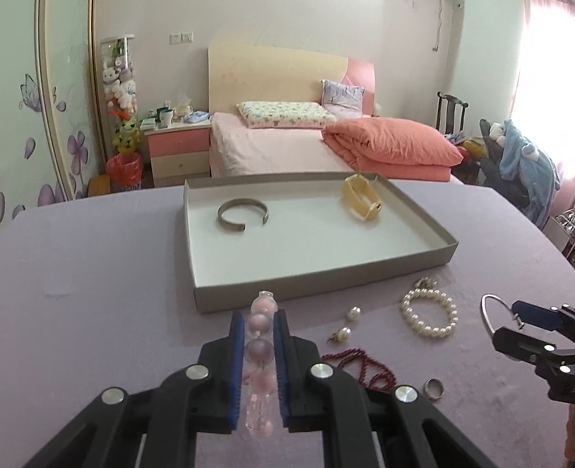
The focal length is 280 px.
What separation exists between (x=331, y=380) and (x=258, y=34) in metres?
2.349

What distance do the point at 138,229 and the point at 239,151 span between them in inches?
45.52

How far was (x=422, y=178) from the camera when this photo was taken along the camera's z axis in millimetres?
1384

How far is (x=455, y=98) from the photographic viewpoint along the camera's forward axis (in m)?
2.149

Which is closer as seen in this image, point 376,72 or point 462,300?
point 462,300

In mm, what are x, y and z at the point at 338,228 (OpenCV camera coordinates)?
(69, -8, 368)

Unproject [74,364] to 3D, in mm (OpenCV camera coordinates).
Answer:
(-180, 110, 163)

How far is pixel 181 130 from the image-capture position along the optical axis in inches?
66.91

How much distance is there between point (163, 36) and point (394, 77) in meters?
2.149

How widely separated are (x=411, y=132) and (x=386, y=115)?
1.460 m

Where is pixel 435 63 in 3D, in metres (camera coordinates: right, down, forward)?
(1.738, -1.943, 2.367)

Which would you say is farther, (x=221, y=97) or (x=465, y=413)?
(x=221, y=97)

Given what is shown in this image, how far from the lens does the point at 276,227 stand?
351 millimetres

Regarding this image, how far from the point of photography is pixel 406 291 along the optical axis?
287mm

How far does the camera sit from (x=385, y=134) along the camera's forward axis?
49.71 inches

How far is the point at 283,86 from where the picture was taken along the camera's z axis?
2.021 m

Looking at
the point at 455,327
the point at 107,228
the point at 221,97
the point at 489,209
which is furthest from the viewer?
the point at 221,97

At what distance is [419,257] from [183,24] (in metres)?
2.201

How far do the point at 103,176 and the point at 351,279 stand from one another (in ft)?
6.033

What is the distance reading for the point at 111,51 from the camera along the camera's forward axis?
4.315 feet

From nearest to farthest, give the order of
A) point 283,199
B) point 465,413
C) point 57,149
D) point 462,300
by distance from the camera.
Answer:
point 465,413 < point 462,300 < point 283,199 < point 57,149

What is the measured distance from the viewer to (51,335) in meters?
0.177

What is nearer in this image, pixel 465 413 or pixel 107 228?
pixel 465 413
